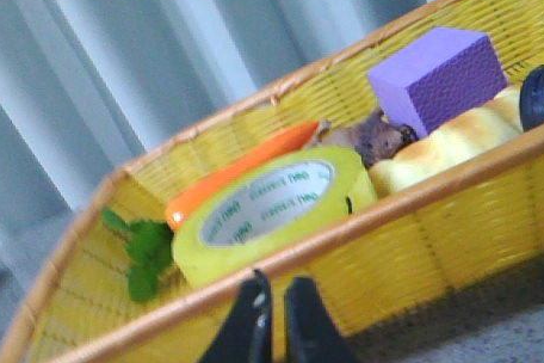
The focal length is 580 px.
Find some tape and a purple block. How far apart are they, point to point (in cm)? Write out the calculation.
Tape: at (306, 190), depth ≈ 34.7 cm
Purple block: at (446, 72), depth ≈ 35.0 cm
Offset across the image ≈ 11.0 cm
Depth offset = 35.0 − 34.7 = 0.3 cm
Distance = √(offset across the image² + depth offset²) = √(11.0² + 0.3²) = 11.0 cm
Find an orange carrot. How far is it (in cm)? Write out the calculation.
Pixel: (292, 137)
Edge pixels: (166, 219), (316, 120)
Size in pixels = √((316 − 166)² + (219 − 120)²) = 180 px
Physical size ≈ 13.7 cm
Depth = focal length × physical size ÷ size in pixels = 580 × 13.7 ÷ 180 = 44.1 cm
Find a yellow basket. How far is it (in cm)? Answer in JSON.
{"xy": [436, 229], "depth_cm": 22.5}
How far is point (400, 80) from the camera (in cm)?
36.1
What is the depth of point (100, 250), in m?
0.397
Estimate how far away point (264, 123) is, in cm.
47.4
